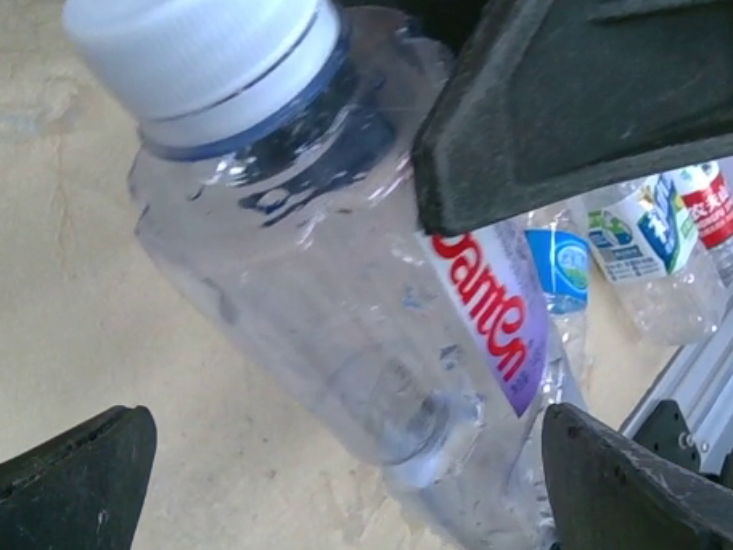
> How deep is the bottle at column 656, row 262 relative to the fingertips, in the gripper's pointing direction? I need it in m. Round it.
0.27 m.
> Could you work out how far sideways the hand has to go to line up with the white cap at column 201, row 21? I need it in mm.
13 mm left.
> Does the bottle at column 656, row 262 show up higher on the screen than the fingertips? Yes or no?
Yes.
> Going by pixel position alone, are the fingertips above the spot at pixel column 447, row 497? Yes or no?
Yes.
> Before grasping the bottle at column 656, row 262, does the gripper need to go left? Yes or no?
No.
